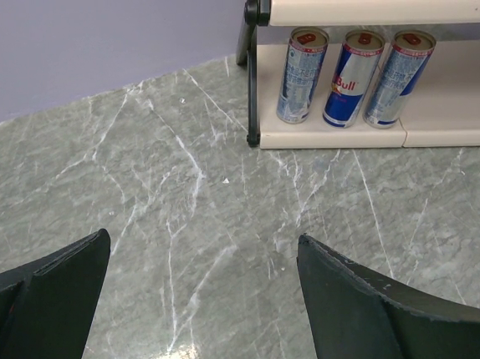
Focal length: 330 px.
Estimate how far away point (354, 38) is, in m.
0.43
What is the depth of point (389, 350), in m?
0.07
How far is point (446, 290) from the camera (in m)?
0.41
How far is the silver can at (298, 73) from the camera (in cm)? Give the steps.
True size ≈ 4.8 cm
Edge pixels: (284, 70), (317, 79)
Size in pixels = √((317 - 284)² + (79 - 70)²) = 34 px
Depth = focal length · true size / size in pixels = 330 · 4.8 / 34 = 46.6 cm
